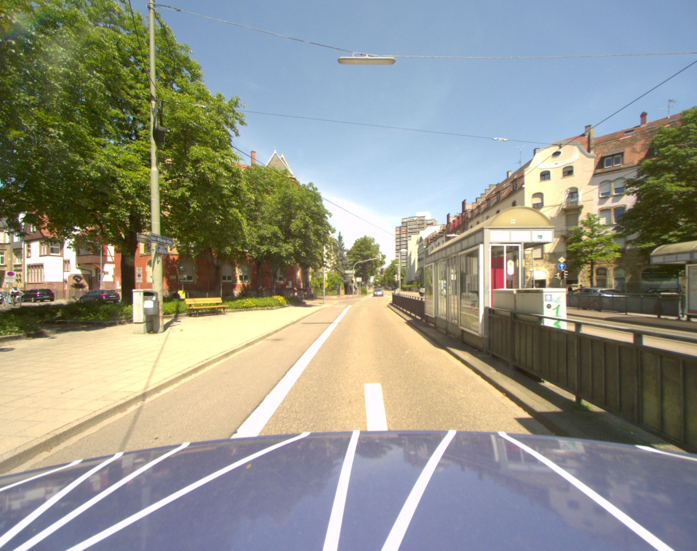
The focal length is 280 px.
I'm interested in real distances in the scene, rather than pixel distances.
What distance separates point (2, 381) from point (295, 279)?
35183mm

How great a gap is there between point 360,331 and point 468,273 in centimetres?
528

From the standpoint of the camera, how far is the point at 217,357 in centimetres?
663

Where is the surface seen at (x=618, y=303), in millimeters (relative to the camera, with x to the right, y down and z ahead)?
(12831, 1344, 12976)

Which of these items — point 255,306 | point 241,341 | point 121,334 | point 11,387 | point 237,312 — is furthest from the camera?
point 255,306

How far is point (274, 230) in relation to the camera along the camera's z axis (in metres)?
20.3

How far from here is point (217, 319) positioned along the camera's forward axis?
13427 mm

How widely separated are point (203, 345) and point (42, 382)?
10.9 ft

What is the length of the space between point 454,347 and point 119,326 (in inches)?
447

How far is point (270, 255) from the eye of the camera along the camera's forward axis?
22.2m

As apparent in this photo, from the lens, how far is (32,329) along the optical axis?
7918 millimetres

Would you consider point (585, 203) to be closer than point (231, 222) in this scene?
No

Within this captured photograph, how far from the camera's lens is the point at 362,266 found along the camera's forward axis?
205ft

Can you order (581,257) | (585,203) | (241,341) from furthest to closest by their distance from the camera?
(585,203) > (581,257) > (241,341)

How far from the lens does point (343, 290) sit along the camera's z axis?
5319 centimetres

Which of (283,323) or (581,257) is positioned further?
(581,257)

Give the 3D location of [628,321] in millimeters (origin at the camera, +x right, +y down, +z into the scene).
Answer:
(11385, 1849, 11053)

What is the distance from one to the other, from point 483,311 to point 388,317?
9.82 metres

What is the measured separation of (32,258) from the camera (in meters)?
44.2

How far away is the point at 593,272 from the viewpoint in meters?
31.0

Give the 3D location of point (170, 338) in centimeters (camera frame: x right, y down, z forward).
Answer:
(-534, 192, 866)

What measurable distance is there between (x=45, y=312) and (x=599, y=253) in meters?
44.1

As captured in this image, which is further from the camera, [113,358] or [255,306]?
[255,306]
